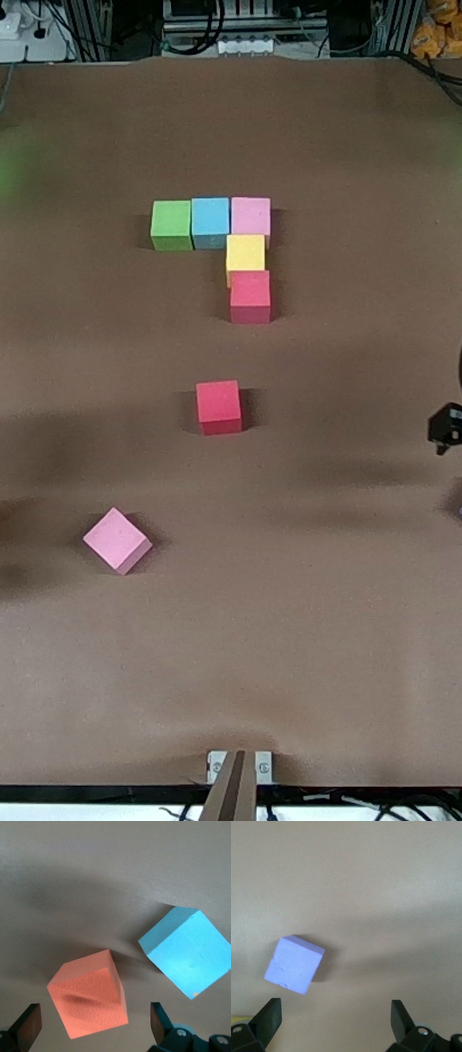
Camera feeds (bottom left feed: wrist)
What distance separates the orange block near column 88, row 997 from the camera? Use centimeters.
16.8
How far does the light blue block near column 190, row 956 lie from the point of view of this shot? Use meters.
0.164
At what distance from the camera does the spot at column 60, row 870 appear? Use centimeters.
20.3
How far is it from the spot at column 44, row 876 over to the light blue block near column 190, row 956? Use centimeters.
17.3
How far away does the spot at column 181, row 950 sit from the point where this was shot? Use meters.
0.163
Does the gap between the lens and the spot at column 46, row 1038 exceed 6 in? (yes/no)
Yes.
